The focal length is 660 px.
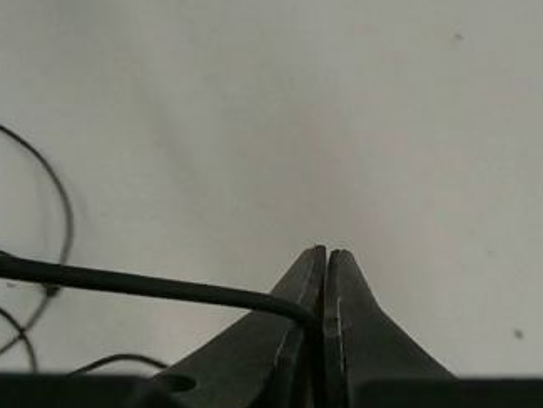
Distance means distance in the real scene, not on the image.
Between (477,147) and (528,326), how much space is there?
123mm

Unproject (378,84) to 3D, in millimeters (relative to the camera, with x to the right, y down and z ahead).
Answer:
(70, -78, 422)

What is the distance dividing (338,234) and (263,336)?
0.30 m

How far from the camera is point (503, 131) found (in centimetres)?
43.8

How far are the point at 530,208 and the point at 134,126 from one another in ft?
0.86

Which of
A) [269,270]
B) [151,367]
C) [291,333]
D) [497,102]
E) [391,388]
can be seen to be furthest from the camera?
[497,102]

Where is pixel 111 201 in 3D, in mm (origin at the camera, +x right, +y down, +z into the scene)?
(-86, -2, 368)

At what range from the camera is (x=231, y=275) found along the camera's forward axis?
374 millimetres

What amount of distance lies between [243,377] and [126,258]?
293mm

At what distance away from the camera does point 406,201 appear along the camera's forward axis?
1.340 feet

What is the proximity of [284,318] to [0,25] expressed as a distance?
1.086 ft

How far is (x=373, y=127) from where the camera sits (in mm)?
414

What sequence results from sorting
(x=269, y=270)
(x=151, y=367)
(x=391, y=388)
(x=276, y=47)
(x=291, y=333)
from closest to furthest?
1. (x=391, y=388)
2. (x=291, y=333)
3. (x=151, y=367)
4. (x=269, y=270)
5. (x=276, y=47)

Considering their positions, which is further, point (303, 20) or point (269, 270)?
point (303, 20)

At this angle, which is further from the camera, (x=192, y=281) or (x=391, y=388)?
(x=192, y=281)

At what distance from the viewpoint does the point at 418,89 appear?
428 millimetres

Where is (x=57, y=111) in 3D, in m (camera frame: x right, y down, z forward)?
(-0.115, -0.051, 0.372)

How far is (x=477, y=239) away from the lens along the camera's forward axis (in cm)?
41.5

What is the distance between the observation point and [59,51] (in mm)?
379

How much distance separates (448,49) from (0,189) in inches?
11.50

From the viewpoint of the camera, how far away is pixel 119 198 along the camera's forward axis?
1.210 feet

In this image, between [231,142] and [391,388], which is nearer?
[391,388]

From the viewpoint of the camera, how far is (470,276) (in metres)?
0.41
